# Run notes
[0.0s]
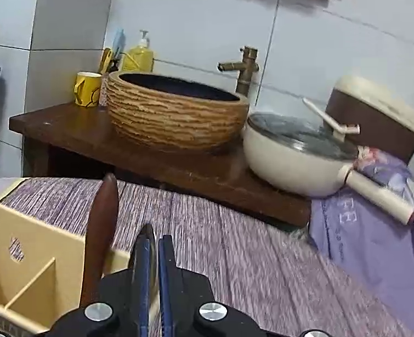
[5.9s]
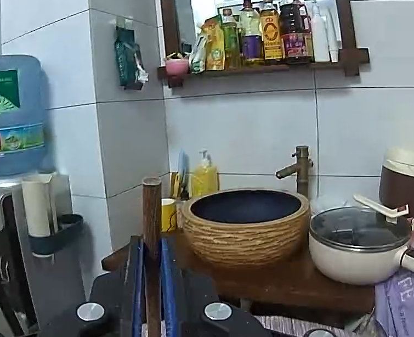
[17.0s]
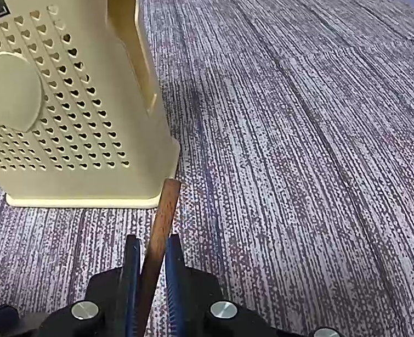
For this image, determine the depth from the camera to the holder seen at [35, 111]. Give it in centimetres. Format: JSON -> {"result_cm": 15.5}
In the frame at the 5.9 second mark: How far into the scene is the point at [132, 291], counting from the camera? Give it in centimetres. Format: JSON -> {"result_cm": 8.6}
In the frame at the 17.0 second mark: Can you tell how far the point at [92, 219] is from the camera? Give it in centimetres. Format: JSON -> {"result_cm": 20.8}
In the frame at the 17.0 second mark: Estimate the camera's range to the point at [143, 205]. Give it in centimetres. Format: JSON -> {"result_cm": 20.7}
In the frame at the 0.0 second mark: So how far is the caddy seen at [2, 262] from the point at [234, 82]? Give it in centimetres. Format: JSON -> {"result_cm": 100.7}
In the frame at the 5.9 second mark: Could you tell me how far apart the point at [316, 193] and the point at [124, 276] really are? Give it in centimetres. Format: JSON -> {"result_cm": 115.8}
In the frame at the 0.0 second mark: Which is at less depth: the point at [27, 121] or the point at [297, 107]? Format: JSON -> {"result": "point at [27, 121]"}
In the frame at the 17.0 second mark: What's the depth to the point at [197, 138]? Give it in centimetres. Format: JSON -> {"result_cm": 24.7}
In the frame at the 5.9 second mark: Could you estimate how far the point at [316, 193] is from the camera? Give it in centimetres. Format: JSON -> {"result_cm": 117.0}
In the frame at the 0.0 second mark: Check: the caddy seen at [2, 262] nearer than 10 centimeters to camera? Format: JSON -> {"result": false}
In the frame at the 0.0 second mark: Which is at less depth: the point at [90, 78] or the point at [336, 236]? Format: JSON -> {"result": "point at [336, 236]"}
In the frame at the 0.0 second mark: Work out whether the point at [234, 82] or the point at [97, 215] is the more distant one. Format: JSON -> {"result": "point at [234, 82]"}
